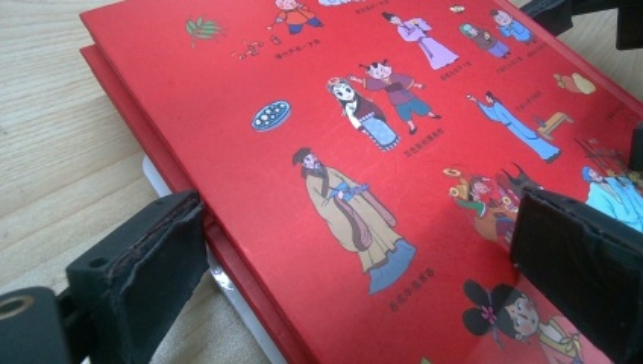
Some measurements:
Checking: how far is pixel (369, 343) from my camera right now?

2.8 in

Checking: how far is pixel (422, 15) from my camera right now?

5.6 in

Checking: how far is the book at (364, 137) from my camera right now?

3.9 in

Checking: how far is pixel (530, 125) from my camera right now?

4.7 in

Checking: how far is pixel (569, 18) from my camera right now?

6.9 in

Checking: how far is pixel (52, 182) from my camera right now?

4.5 in

